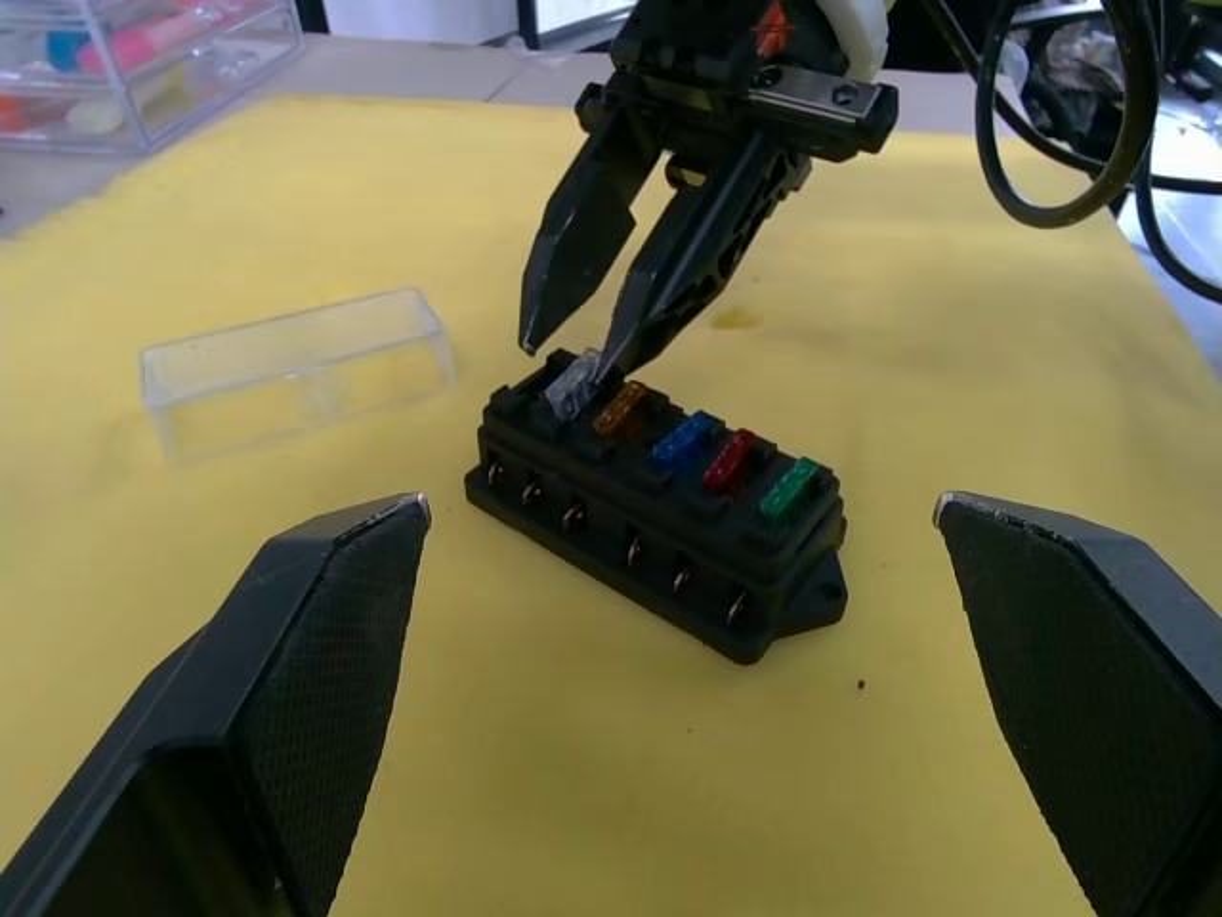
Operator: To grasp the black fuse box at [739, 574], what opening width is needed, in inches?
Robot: It's about 2 in across.
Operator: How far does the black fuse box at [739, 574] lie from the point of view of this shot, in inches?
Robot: Approximately 6 in.
